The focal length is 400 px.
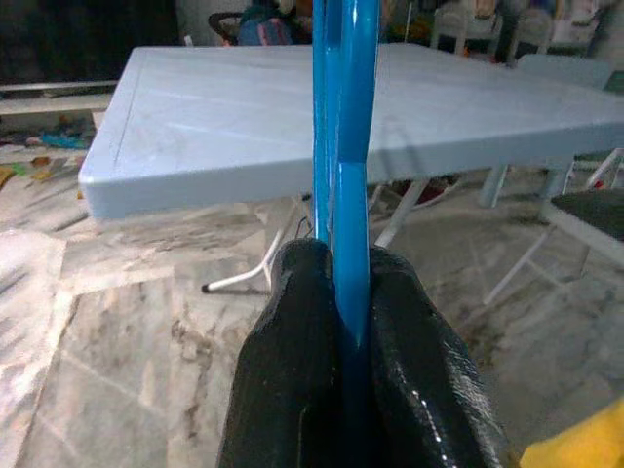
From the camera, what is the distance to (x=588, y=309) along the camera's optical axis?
4.079 feet

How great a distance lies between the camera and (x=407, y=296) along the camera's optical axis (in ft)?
0.221

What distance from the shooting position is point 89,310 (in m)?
1.161

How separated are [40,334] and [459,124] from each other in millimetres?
1180

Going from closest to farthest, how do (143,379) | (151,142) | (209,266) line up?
(151,142)
(143,379)
(209,266)

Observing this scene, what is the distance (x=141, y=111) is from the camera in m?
0.494

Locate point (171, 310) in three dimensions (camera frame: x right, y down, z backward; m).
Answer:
(-0.427, 0.231, -1.171)

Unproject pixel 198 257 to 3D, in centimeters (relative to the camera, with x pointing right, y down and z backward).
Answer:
(-40.9, 8.9, -138.4)

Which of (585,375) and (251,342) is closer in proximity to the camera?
(251,342)

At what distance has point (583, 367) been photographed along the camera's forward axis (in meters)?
1.054

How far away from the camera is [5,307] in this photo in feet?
3.808

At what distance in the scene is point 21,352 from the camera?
1036 mm

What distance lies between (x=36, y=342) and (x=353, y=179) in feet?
4.196

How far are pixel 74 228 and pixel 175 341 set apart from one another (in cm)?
75.6

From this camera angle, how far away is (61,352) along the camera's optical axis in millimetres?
1039

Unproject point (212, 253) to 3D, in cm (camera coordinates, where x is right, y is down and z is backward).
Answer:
(-36.6, 7.7, -140.3)

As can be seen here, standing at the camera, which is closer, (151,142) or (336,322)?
(336,322)

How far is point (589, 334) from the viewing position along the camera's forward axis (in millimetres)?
1152

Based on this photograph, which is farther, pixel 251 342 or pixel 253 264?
pixel 253 264

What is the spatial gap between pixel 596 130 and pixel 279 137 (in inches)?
15.92

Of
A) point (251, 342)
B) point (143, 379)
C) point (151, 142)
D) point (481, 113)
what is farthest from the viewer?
point (143, 379)

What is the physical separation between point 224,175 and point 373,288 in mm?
322

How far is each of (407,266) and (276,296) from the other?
0.026 m
